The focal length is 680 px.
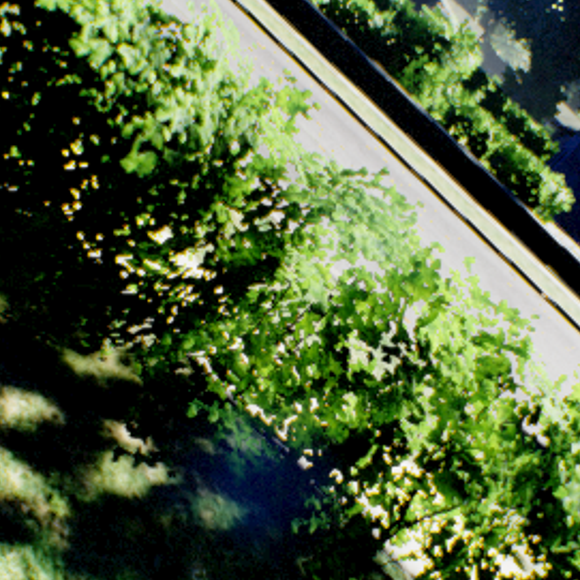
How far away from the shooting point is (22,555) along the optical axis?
9.37 ft

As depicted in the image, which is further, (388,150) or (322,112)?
(388,150)

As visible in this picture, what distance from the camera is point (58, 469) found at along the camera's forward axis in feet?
10.8

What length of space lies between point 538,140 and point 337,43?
4648 cm

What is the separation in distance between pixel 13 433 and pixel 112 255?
967 mm

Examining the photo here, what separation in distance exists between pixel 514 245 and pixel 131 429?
50.8 feet

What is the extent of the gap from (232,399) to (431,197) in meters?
11.4

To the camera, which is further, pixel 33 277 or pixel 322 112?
pixel 322 112

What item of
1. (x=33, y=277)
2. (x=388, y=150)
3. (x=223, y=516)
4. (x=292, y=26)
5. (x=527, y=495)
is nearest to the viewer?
(x=527, y=495)

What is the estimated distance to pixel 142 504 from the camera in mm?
3463

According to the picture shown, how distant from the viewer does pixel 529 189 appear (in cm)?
1872

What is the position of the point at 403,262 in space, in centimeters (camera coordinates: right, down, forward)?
(67, -15, 396)

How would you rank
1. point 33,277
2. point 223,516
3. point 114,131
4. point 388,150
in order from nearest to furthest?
1. point 114,131
2. point 33,277
3. point 223,516
4. point 388,150

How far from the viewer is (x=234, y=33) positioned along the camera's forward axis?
3674mm

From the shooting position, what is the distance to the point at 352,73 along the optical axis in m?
18.9

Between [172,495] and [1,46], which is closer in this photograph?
[1,46]

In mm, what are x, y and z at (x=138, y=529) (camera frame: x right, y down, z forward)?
(-737, 1185, 3326)

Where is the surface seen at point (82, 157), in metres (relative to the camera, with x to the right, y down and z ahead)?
(-1.00, -0.63, 3.45)

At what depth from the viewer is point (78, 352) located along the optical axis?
13.2ft

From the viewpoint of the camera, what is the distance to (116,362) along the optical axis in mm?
4161

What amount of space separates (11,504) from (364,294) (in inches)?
70.9

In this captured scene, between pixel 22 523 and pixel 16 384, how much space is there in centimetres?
81

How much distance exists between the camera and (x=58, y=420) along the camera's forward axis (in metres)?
3.53
